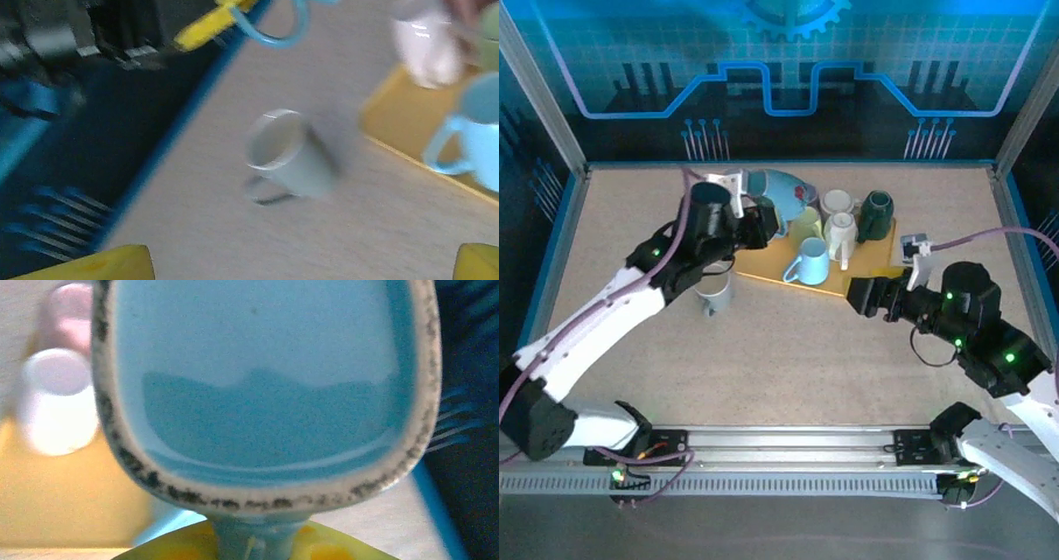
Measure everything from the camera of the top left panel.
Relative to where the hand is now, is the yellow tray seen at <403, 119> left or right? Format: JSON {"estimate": "right"}
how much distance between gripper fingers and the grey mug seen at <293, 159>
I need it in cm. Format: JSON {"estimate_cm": 32.9}
